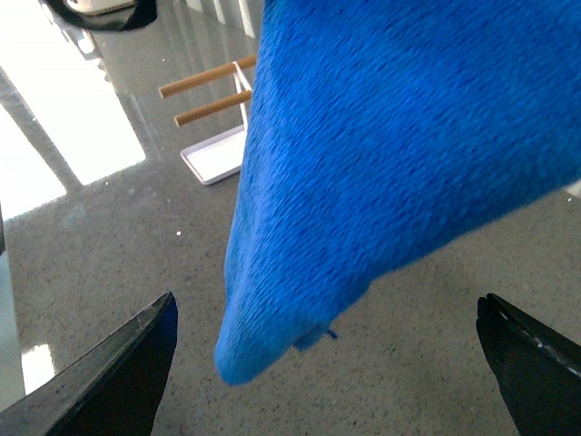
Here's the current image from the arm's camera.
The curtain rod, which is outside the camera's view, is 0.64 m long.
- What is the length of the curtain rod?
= The curtain rod is 0.64 m long.
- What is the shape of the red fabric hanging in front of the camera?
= The fabric is blue, not red; it tapers downward.
- Estimate the camera's range to pixel (x=278, y=63). I need it in m. Just the number.
= 0.09
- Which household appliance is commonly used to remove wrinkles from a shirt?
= A clothes iron
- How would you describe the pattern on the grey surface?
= The surface is covered with small dark specks scattered irregularly.
- Please verify whether the lens is less than 0.27 m from the rack at (x=212, y=150). Answer yes or no.
= No
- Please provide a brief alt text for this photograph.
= A fuzzy cloth hangs before a robotic gripper above a grey surface, with wooden bars in the background.
